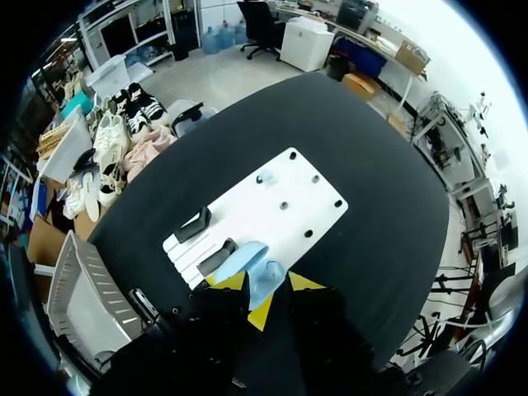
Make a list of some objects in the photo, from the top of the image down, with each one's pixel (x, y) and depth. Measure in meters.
cardboard box: [364, 86], 1.472 m
white plastic bin: [178, 106], 1.257 m
black and white sneaker: [156, 114], 0.565 m
black and white sneaker: [139, 126], 0.542 m
white plastic board: [285, 205], 0.284 m

